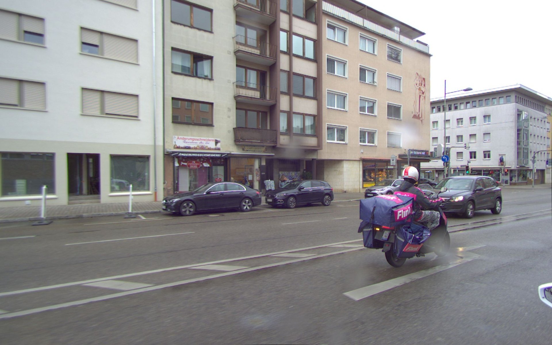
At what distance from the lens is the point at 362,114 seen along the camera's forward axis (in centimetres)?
2650

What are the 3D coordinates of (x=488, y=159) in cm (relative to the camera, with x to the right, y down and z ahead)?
(3613, -243, 4872)

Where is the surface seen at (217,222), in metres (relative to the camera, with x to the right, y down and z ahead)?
(-2.02, 1.55, 9.45)

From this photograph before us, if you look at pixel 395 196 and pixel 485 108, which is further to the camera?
pixel 485 108

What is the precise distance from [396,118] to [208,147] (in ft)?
66.7

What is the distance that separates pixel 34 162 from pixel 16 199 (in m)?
1.79

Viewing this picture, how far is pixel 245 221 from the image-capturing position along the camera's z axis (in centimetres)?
951

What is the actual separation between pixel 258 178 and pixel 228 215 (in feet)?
30.2

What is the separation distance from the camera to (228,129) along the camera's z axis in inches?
749

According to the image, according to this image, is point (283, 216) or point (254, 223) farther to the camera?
point (283, 216)

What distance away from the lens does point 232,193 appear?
43.7ft

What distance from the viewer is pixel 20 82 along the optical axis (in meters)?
13.3

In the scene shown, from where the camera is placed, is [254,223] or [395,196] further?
[254,223]

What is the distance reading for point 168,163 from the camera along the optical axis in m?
17.0

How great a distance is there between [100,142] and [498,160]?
56228 millimetres

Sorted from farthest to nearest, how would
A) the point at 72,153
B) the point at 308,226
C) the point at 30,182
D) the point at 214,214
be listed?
the point at 72,153 > the point at 30,182 > the point at 214,214 > the point at 308,226

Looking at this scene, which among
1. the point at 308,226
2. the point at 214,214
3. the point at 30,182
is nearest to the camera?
the point at 308,226

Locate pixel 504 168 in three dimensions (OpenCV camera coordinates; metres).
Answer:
(42.11, -1.15, 52.76)

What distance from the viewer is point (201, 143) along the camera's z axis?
18025 millimetres

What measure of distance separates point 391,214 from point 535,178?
68295 mm

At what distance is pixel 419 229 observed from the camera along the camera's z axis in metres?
4.74

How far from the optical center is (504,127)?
155 feet

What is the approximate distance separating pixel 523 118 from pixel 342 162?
140 feet
